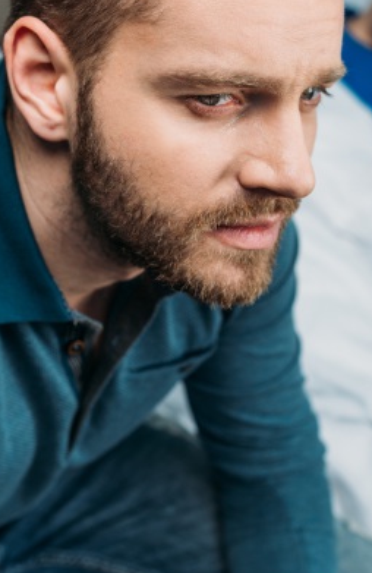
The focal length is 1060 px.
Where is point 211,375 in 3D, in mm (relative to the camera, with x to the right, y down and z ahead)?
(28, 95, 1134)

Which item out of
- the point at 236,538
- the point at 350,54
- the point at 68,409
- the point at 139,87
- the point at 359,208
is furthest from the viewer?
the point at 350,54

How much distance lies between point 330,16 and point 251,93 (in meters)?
0.08

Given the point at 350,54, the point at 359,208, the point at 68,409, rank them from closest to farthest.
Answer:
the point at 68,409 → the point at 359,208 → the point at 350,54

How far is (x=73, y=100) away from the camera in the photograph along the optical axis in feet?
2.65

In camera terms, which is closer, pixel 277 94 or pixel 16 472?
pixel 277 94

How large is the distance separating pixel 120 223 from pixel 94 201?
27mm

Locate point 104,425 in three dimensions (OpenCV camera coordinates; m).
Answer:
(-0.08, 0.14, 1.04)

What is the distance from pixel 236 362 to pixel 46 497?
27cm

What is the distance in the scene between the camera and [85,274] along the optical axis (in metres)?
0.93

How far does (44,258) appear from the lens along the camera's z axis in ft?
2.97

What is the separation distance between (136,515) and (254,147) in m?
0.56

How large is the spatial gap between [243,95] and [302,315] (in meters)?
0.66

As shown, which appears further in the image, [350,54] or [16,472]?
[350,54]

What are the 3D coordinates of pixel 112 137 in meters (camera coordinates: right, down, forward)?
(-0.06, -0.11, 0.80)

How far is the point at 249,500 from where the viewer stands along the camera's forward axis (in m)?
1.17

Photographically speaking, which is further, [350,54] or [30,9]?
[350,54]

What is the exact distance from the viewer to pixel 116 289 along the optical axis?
1.01 metres

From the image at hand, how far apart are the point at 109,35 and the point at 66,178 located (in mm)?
133

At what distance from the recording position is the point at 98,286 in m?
0.95

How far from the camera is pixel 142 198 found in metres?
0.81

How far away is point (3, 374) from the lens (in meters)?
0.90

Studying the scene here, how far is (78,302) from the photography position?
3.20ft
